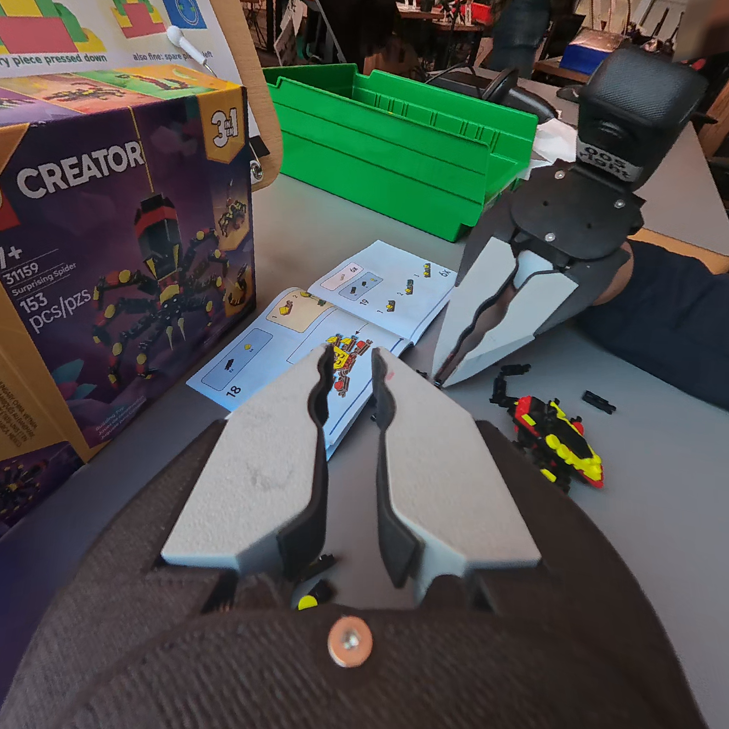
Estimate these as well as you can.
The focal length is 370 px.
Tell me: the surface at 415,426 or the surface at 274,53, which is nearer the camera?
surface at 415,426
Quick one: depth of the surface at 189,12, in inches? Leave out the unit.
10.6
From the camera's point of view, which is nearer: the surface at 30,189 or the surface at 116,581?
surface at 116,581
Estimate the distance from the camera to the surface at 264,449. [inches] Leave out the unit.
3.3
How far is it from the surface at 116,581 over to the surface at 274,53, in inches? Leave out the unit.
227.2
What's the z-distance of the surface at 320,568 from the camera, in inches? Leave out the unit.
6.3
